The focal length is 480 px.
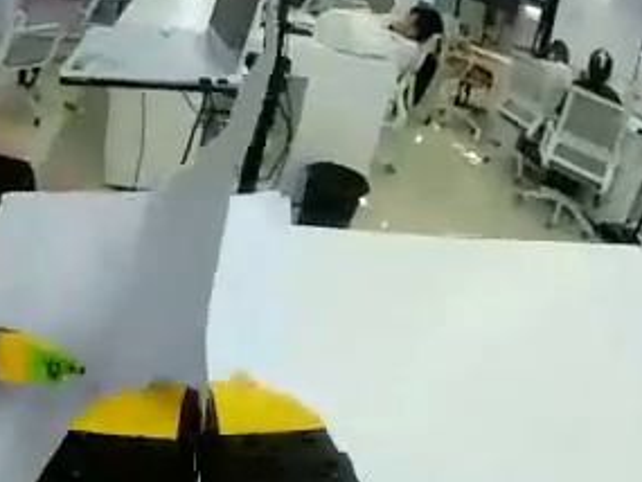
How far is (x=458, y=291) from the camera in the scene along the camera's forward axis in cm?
58.0

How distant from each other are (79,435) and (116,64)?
631 millimetres

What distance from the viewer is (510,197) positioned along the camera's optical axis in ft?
9.994

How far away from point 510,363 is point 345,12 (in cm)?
178.9

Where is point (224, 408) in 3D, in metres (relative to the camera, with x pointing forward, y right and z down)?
(0.095, -0.019, 0.036)

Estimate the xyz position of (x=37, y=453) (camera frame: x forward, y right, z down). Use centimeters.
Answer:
(21.1, -14.6, 12.6)

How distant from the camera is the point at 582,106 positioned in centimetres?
233.4

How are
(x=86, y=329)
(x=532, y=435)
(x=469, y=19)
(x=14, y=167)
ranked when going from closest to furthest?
(x=86, y=329) < (x=532, y=435) < (x=14, y=167) < (x=469, y=19)

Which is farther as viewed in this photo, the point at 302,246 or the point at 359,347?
the point at 302,246

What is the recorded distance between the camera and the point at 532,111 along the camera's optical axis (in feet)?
10.171

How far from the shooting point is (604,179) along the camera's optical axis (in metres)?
2.375

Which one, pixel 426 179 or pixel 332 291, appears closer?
pixel 332 291

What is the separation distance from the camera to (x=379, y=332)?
479 mm

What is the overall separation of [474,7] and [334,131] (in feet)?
11.485

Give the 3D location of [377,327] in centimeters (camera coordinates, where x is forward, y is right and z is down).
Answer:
(48.4, 6.0, 8.9)

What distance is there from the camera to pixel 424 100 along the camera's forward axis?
8.529 ft

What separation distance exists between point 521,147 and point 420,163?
84.2 cm

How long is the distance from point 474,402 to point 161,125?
154.8cm

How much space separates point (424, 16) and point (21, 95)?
2492 mm

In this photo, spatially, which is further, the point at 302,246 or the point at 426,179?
the point at 426,179

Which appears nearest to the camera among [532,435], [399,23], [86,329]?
[86,329]

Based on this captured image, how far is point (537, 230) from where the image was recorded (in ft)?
8.913

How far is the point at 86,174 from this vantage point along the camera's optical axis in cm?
192.1
